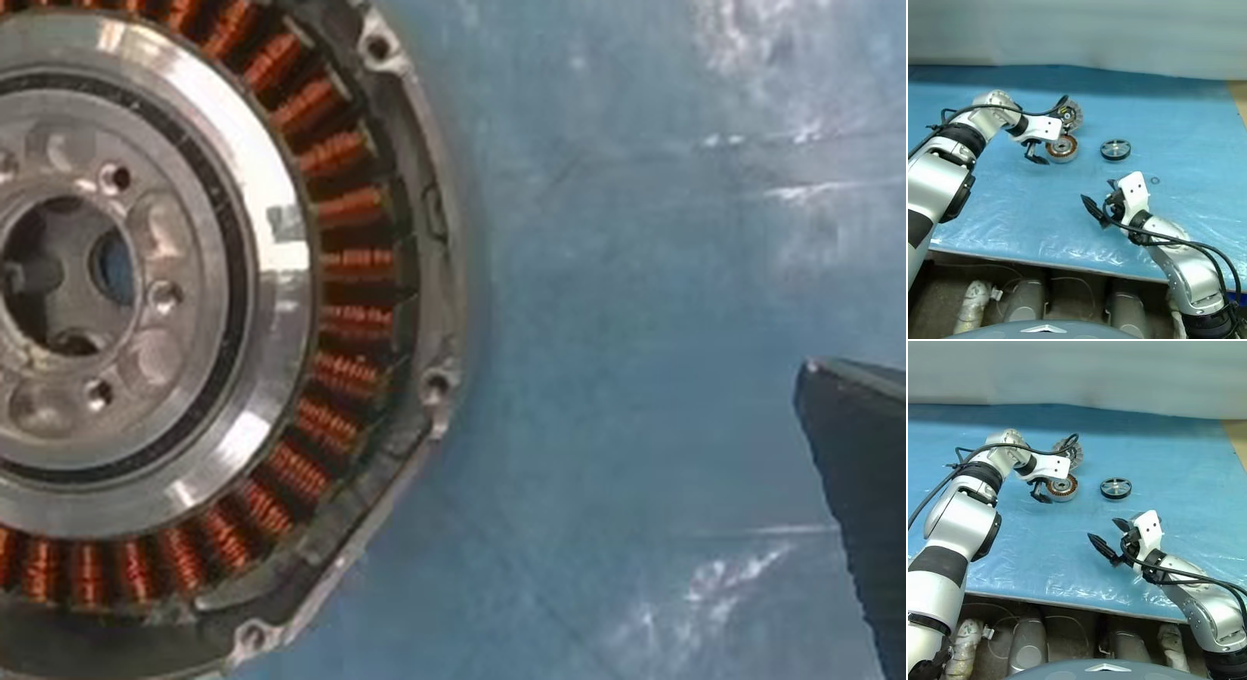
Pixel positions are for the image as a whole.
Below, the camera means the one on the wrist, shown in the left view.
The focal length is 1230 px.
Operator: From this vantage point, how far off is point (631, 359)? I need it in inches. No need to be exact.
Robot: 6 in from the camera.
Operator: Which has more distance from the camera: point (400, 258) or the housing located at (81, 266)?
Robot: Looks like the housing located at (81, 266).
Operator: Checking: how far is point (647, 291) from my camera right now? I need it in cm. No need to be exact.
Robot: I'd say 15 cm.
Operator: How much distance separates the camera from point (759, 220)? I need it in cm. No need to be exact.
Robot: Point (759, 220) sits about 15 cm away.
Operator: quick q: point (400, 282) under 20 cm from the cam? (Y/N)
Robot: Y
